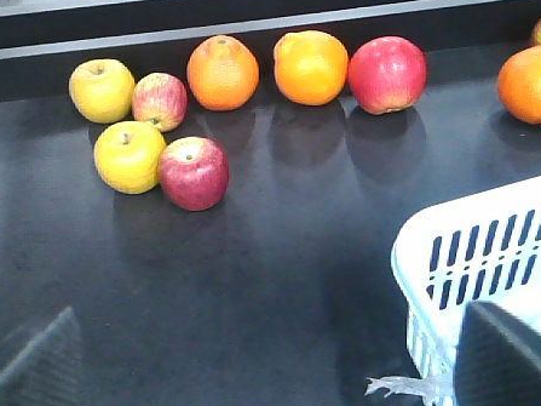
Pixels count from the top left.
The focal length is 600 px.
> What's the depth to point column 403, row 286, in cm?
42.7 centimetres
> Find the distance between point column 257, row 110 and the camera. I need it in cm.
77.6 centimetres
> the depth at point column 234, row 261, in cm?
61.8 centimetres
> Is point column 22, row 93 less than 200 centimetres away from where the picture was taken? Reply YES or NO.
YES
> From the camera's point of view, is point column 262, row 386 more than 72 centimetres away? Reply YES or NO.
NO
